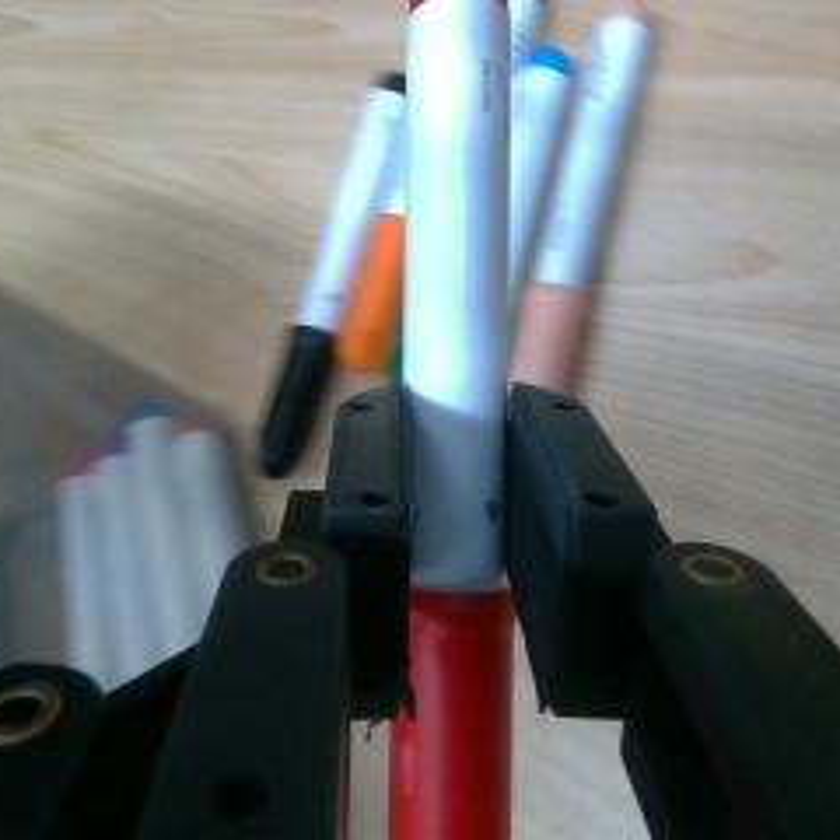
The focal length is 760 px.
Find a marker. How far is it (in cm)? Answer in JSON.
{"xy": [358, 194], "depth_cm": 23.7}
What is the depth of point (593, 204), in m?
0.203
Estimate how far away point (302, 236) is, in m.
0.260
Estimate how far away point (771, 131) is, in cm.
20.0
